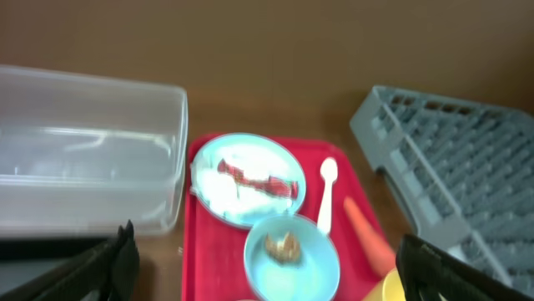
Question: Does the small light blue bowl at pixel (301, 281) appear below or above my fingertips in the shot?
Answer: The small light blue bowl at pixel (301, 281) appears below the fingertips in the shot.

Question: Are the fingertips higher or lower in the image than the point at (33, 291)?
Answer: In the image, the fingertips appear higher than the point at (33, 291).

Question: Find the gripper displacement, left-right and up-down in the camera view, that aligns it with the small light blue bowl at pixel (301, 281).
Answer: 4.5 cm to the right and 23.4 cm down, then it's aligned.

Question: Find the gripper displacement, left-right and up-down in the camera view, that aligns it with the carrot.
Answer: 15.8 cm to the right and 22.2 cm down, then it's aligned.

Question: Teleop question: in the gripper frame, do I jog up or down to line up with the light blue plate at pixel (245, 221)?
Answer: In the gripper's frame, the vertical direction toward the light blue plate at pixel (245, 221) is down.

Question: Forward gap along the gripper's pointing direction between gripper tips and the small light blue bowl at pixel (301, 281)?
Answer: 17.0 cm or so.

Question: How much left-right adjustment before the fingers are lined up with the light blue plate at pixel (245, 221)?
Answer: From here, 3.0 cm to the left.

